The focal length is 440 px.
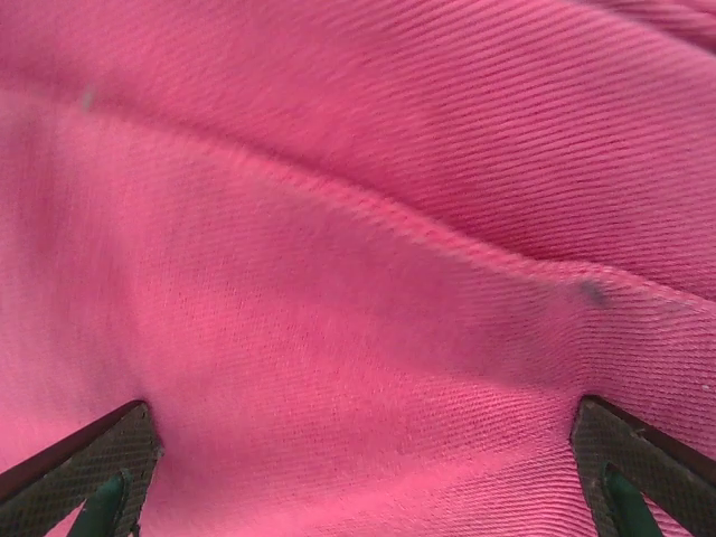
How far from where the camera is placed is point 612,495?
81 mm

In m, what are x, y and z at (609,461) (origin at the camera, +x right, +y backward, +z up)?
(0.047, -0.081, -0.035)

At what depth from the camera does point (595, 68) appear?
3.15 inches

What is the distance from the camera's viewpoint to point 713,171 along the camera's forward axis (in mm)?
82

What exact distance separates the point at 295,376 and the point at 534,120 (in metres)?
0.073

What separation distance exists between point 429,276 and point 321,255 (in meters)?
0.023

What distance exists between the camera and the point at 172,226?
0.095 metres

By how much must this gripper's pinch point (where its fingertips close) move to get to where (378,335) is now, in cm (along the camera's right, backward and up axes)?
(0.3, -0.1, 1.9)

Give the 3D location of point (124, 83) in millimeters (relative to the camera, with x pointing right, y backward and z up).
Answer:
(-47, -88, 39)

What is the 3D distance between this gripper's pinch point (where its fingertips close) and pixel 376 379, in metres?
0.010

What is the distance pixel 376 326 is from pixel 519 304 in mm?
30

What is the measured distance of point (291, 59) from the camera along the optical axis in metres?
0.084

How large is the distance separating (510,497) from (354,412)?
43 millimetres

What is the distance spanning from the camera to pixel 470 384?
9.7 cm

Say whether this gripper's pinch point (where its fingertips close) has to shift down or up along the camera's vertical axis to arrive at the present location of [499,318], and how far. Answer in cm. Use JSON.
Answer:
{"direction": "up", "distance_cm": 2.3}

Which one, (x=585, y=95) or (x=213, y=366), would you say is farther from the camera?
(x=213, y=366)

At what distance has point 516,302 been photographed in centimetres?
9.0

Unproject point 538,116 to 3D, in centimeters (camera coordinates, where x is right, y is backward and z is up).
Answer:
(3.5, -8.3, 3.0)

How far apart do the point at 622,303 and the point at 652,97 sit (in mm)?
40

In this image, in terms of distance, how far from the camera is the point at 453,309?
0.305 ft

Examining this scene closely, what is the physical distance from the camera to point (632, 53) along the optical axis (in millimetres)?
79

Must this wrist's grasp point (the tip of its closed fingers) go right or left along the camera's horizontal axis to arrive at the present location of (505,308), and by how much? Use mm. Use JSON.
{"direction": "right", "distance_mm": 29}

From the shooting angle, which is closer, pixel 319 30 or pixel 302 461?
pixel 319 30

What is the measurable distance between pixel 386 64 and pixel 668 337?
8.0cm

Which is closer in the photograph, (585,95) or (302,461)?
(585,95)
